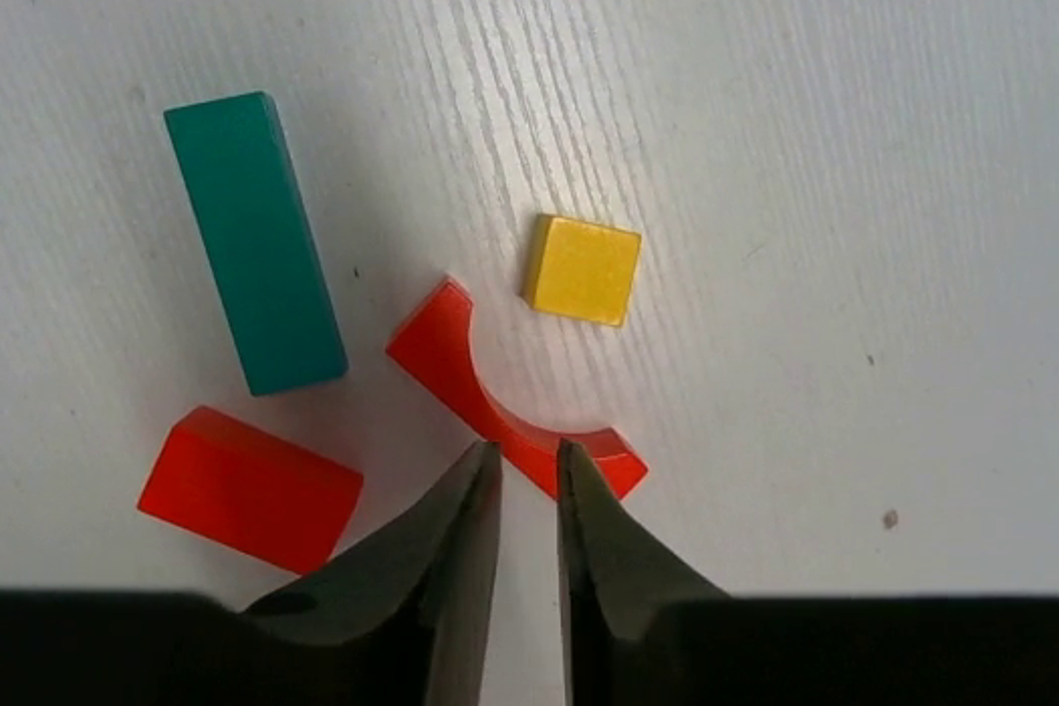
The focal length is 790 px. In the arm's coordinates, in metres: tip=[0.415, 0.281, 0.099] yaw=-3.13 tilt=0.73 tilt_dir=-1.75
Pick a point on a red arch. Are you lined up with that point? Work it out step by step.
Red arch: pixel (448, 358)
Going straight down, the gripper lands at: (493, 380)
Gap right in the picture ≈ -0.013 m
Gap up in the picture ≈ 0.009 m
Picture right, in the arm's axes = (cos(yaw), sin(yaw)) = (cos(-3.13), sin(-3.13)) = (-1.000, -0.012)
Picture up, in the arm's axes = (-sin(yaw), cos(yaw)) = (0.012, -1.000)
Move = gap right × picture right + gap up × picture up = -0.013 × (-1.000, -0.012) + 0.009 × (0.012, -1.000) = (0.013, -0.009) m
New position = tip + move = (0.415, 0.281) + (0.013, -0.009) = (0.428, 0.272) m
Length of the move = √(0.013² + (-0.009)²) = 0.016 m
Lined up (within 0.02 m)? 0.016 < 0.02, so yes
